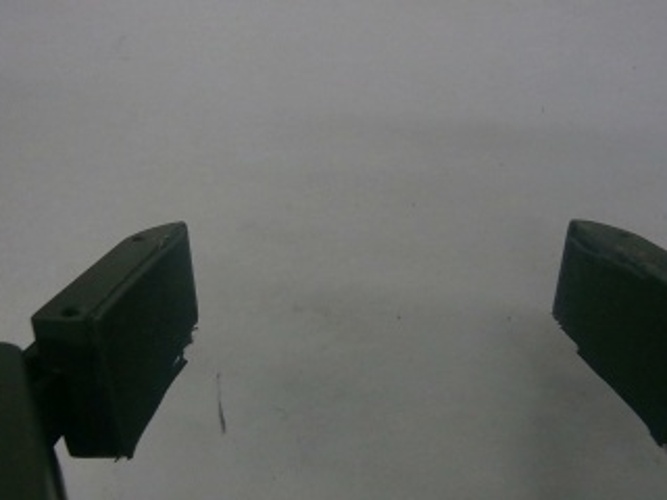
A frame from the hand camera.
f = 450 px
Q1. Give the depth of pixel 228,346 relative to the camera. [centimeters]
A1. I'd estimate 13.5 centimeters.

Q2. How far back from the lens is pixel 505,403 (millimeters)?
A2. It's roughly 117 millimeters from the lens.

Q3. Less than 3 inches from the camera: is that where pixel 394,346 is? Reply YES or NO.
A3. NO

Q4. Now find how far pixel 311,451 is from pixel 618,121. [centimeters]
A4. I get 14.6 centimeters.

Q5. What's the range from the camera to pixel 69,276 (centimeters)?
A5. The camera is 15.5 centimeters from pixel 69,276.

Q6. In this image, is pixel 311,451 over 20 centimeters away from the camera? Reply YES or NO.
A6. NO

